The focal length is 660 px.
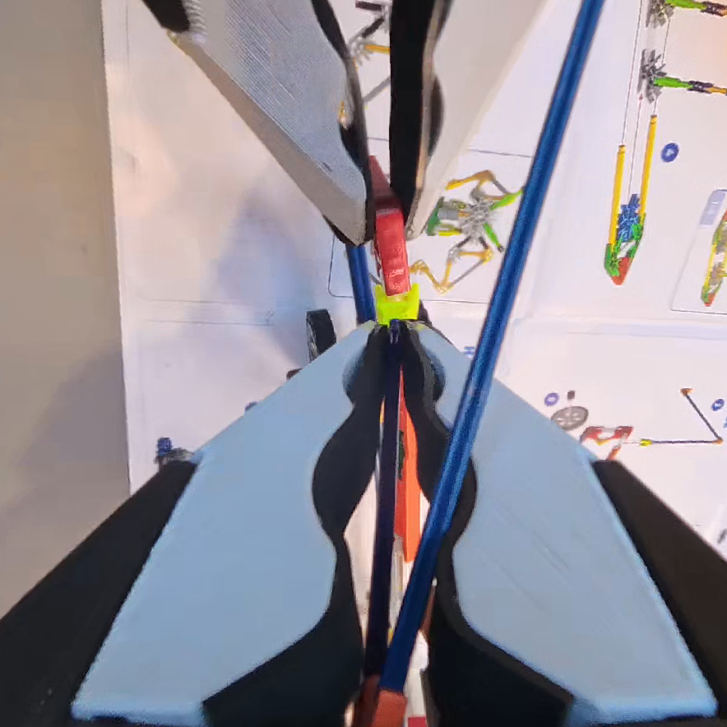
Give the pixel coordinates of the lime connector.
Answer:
(395, 305)

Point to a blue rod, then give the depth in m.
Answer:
(386, 502), 0.111 m

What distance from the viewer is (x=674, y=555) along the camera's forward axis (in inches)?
3.03

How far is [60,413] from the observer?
238mm

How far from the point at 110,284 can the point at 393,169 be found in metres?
0.121

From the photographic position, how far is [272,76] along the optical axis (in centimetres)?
11.0

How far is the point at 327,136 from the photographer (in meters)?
0.121

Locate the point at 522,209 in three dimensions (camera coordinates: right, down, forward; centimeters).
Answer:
(2.6, -2.5, 10.7)

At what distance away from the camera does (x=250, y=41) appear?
105mm

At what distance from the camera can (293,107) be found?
0.378 feet

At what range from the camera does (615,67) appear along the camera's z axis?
221 mm

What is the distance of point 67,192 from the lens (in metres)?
0.207

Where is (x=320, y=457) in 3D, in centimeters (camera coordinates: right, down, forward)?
(-0.6, 1.3, 9.5)
